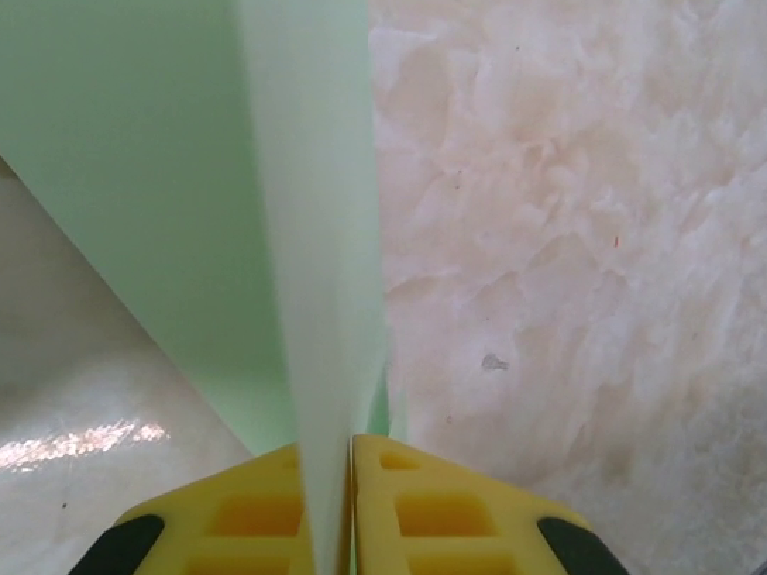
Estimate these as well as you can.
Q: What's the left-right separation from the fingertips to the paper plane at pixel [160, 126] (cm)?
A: left by 3.5 centimetres
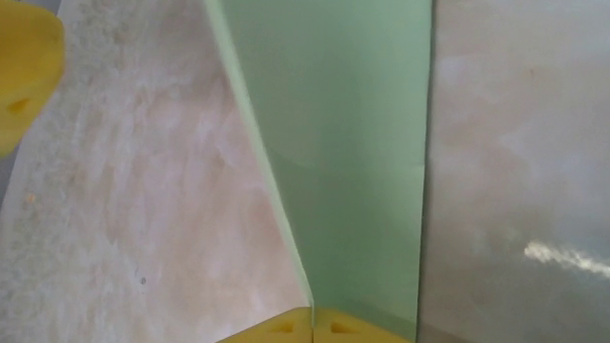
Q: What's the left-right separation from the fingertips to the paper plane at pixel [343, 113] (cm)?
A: right by 0.8 centimetres
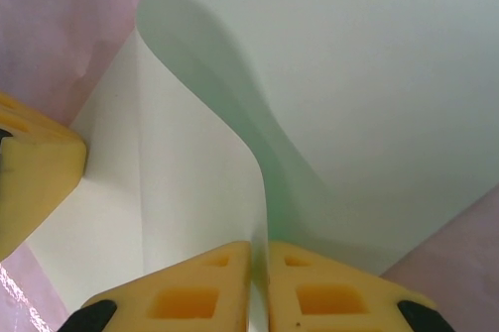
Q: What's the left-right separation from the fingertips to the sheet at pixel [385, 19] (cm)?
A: right by 2.8 centimetres
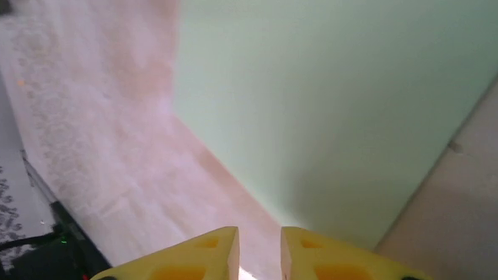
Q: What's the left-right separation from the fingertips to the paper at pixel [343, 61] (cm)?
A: right by 1.9 centimetres
